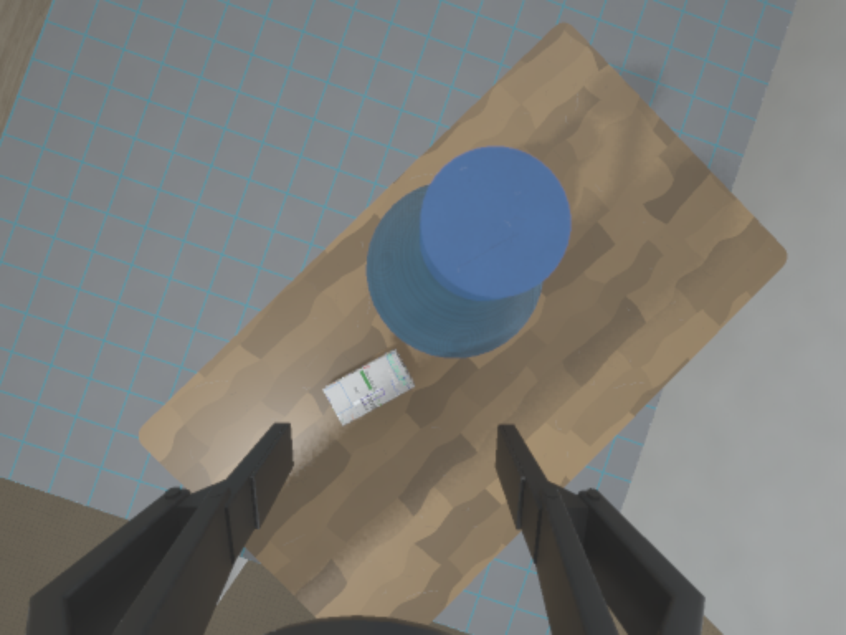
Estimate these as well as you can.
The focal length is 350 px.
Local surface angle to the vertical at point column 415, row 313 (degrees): 26
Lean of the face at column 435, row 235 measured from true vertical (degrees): 90
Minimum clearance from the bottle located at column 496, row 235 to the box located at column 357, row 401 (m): 0.018
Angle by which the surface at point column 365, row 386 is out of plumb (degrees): 90
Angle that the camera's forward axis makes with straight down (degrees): 2
